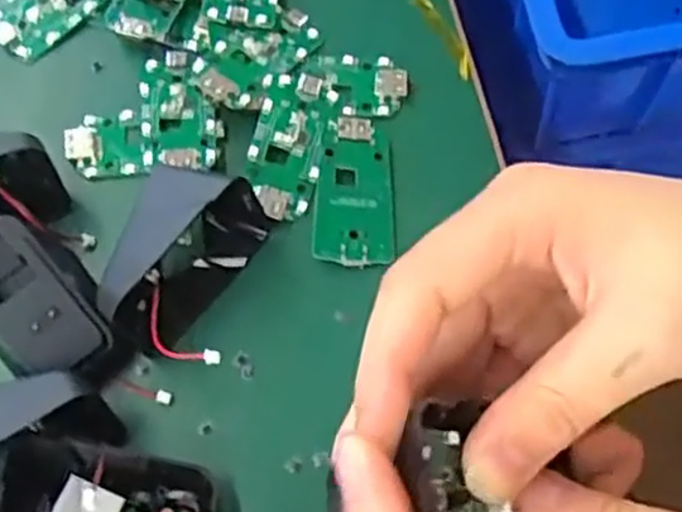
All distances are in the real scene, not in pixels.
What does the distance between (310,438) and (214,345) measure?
5.1 cm

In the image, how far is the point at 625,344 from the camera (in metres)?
0.201

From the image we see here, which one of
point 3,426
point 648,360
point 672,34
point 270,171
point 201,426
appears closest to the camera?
point 648,360

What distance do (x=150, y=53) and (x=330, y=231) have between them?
119 millimetres

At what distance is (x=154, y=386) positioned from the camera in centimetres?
31.6

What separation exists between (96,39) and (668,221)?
10.54 inches

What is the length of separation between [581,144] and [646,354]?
1.452 ft

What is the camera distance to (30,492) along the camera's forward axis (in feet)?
0.920

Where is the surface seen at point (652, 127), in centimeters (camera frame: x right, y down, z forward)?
(22.7, -9.4, 60.8)

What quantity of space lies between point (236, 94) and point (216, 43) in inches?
1.12

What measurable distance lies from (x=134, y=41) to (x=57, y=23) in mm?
38

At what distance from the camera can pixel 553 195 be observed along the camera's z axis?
0.705ft

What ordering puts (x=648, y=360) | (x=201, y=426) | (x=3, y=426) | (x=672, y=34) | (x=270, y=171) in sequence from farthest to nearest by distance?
(x=672, y=34) → (x=270, y=171) → (x=201, y=426) → (x=3, y=426) → (x=648, y=360)

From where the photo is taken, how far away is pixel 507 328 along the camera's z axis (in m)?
0.239

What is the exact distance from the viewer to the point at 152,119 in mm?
348

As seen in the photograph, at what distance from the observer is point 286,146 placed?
346mm

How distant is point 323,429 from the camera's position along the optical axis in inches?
12.21

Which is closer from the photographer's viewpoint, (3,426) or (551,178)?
(551,178)

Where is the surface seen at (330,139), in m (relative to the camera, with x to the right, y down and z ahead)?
(-0.005, -0.048, 0.347)

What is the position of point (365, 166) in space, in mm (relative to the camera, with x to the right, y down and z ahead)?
(10, -37, 344)

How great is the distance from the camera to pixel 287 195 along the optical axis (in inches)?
13.42

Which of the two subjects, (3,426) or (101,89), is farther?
(101,89)
